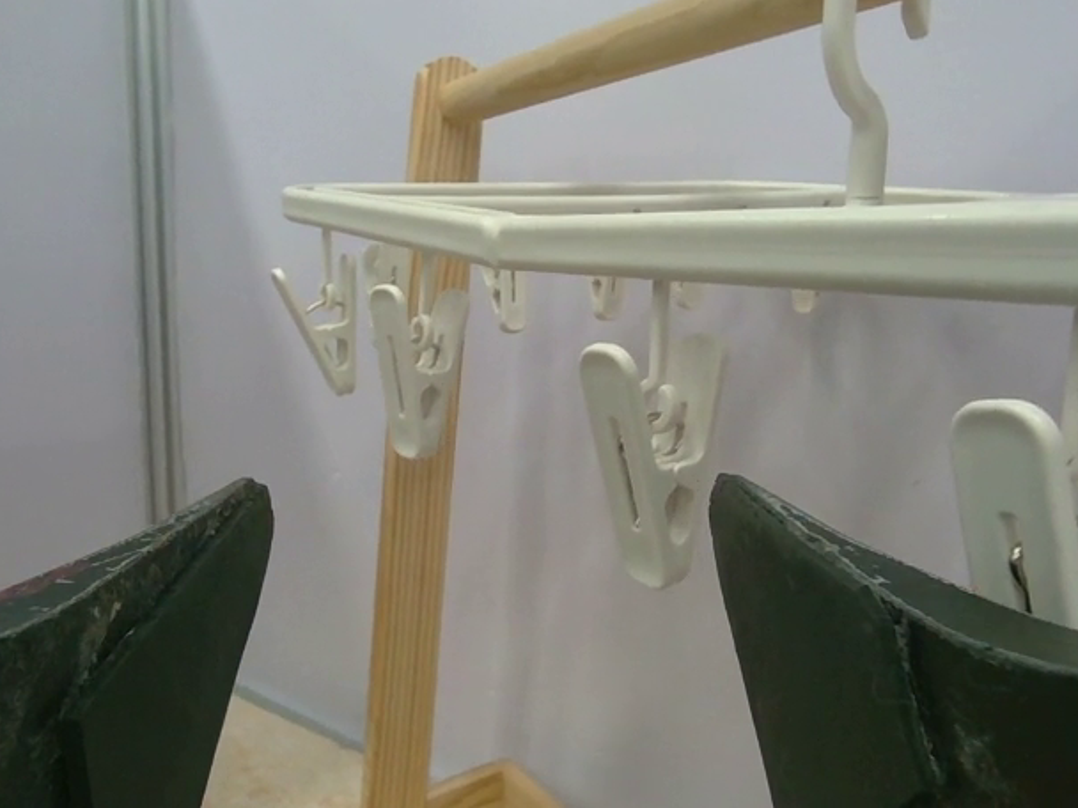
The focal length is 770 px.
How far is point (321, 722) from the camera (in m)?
0.768
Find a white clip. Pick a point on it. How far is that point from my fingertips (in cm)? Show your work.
Where the fingertips would meet: pixel (492, 494), depth ≈ 14.9 cm
White clip: pixel (635, 435), depth ≈ 15.4 cm
Ahead = object depth - fingertip depth = 15.4 - 14.9 = 0.5 cm
Right of the fingertips ≈ 2.9 cm
Down from the fingertips ≈ -1.1 cm
Straight-line distance = sqrt(ahead^2 + right^2 + down^2) = sqrt(0.5^2 + 2.9^2 + (-1.1)^2) = 3.1 cm
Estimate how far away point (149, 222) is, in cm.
83.3
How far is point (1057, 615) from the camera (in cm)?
9.7
